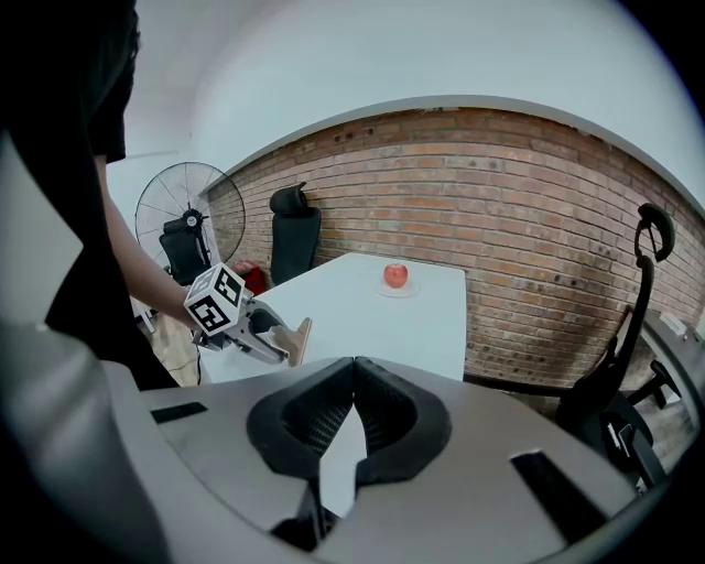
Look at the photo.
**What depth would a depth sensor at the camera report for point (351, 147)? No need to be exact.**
73 cm

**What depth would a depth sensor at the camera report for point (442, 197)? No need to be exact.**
63 cm

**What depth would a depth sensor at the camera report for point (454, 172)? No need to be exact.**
56 cm

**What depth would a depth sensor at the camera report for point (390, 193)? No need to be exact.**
73 cm

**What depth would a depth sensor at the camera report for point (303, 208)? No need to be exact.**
85 cm

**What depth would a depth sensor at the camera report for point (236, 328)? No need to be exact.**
24 cm

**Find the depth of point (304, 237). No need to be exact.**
89 cm

